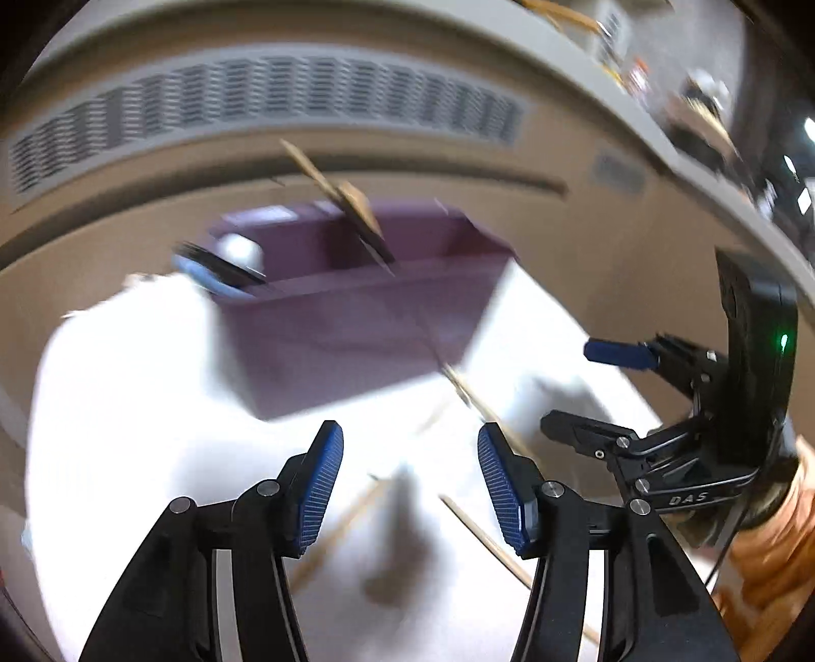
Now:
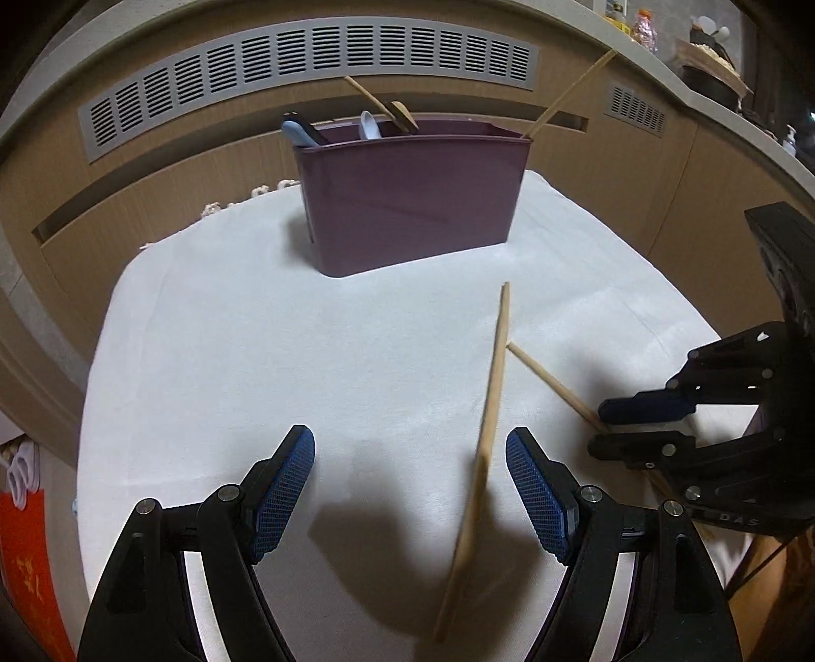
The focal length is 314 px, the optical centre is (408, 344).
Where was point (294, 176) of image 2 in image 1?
hidden
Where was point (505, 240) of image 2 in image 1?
[466, 357]
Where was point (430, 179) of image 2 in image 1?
[386, 313]
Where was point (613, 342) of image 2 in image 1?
hidden
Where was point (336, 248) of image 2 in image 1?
[268, 391]
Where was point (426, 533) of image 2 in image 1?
out of view
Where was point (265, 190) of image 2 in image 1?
hidden
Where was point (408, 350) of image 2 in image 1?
[352, 525]
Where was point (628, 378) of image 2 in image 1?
hidden
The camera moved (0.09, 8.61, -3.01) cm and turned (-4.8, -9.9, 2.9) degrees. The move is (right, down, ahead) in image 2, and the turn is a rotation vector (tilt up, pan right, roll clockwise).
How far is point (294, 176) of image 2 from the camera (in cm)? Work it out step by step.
In image 1: hidden, so can't triangulate
Depth ≈ 32.0 cm
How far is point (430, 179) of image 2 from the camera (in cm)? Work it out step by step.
In image 1: (386, 313)
Lens distortion: too large to triangulate
Depth ≈ 20.2 cm
